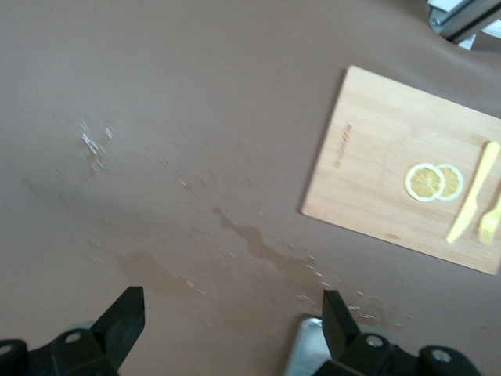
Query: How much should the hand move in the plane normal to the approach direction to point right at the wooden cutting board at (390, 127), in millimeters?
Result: Right 224 millimeters; up 135 millimeters
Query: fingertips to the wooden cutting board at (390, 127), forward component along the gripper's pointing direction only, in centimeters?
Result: 32.0 centimeters
